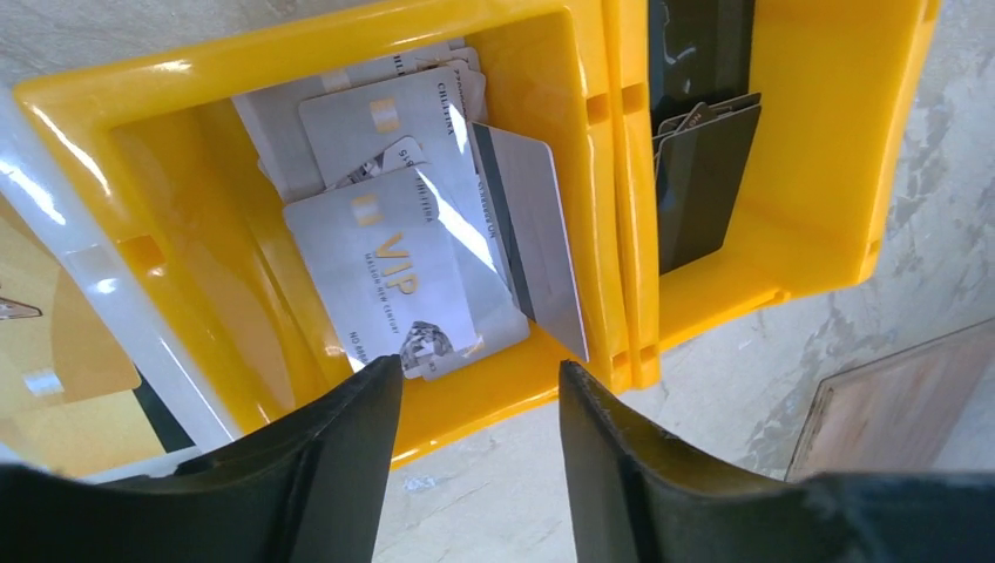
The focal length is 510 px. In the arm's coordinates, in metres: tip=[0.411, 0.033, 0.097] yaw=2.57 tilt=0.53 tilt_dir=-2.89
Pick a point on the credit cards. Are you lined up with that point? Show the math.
Credit cards: at (404, 264)
Spot straight below the gripper: (421, 276)
Offset right in the image ≈ -0.007 m
Offset up in the image ≈ 0.006 m
Image right, in the arm's axes = (cos(yaw), sin(yaw)) = (cos(2.57), sin(2.57)) = (-0.841, 0.541)
Image up, in the arm's axes = (-sin(yaw), cos(yaw)) = (-0.541, -0.841)
Move = offset right × image right + offset up × image up = -0.007 × (-0.841, 0.541) + 0.006 × (-0.541, -0.841) = (0.003, -0.009) m
Goal = tip + move = (0.411, 0.033) + (0.003, -0.009) = (0.414, 0.024) m
Length of the move = √(0.003² + (-0.009)²) = 0.009 m
Lined up (within 0.02 m)? 0.009 < 0.02, so yes
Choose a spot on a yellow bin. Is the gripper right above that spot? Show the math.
Yellow bin: at (106, 129)
Spot straight below the gripper: (421, 276)
Offset right in the image ≈ -0.073 m
Offset up in the image ≈ 0.072 m
Image right, in the arm's axes = (cos(yaw), sin(yaw)) = (cos(2.57), sin(2.57)) = (-0.841, 0.541)
Image up, in the arm's axes = (-sin(yaw), cos(yaw)) = (-0.541, -0.841)
Move = offset right × image right + offset up × image up = -0.073 × (-0.841, 0.541) + 0.072 × (-0.541, -0.841) = (0.022, -0.100) m
Goal = tip + move = (0.411, 0.033) + (0.022, -0.100) = (0.433, -0.067) m
Length of the move = √(0.022² + (-0.100)²) = 0.102 m
Lined up (within 0.02 m)? 0.102 ≥ 0.02, so no
